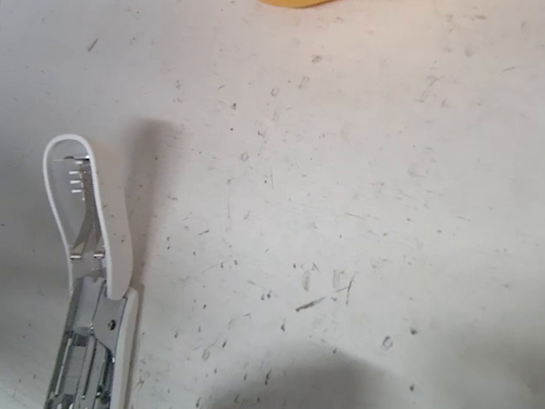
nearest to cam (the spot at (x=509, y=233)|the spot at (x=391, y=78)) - The spot at (x=509, y=233).
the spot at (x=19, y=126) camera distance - 28.9 cm.
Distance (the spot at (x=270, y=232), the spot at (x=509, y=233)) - 8.8 cm.
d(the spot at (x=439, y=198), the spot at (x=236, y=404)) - 9.9 cm.
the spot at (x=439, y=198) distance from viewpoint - 15.8 cm.
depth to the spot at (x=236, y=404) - 17.4 cm.
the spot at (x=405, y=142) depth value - 17.0 cm.
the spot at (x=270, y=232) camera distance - 18.8 cm.
